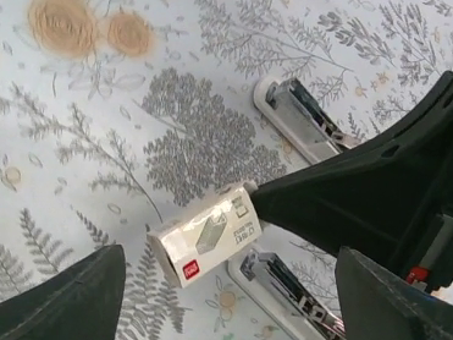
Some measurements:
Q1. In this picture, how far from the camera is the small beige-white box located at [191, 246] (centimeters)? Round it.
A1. 23 cm

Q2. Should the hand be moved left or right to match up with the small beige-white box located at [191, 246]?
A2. Left

